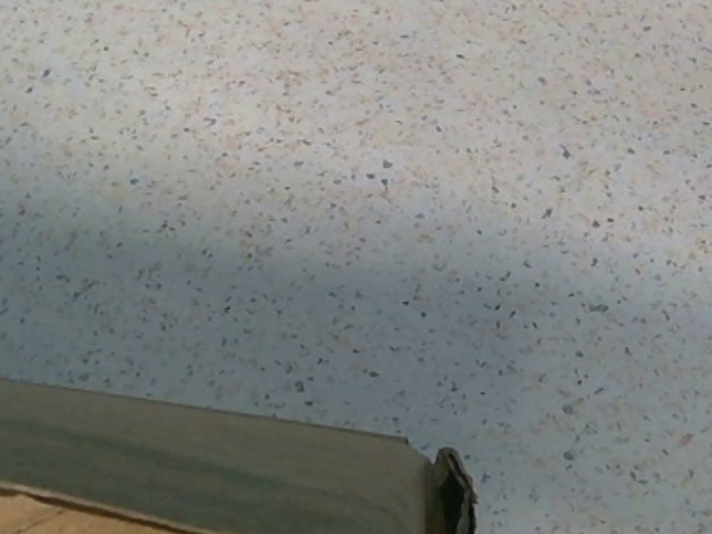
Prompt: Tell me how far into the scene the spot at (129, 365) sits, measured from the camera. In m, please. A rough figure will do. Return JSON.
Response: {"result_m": 0.29}

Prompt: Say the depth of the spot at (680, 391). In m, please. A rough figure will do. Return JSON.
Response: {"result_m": 0.27}

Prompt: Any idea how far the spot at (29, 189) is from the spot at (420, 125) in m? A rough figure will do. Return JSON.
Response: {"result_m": 0.17}

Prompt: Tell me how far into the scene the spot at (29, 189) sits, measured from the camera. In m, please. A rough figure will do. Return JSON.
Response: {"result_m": 0.33}

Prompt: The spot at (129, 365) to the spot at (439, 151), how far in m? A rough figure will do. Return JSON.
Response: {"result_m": 0.16}

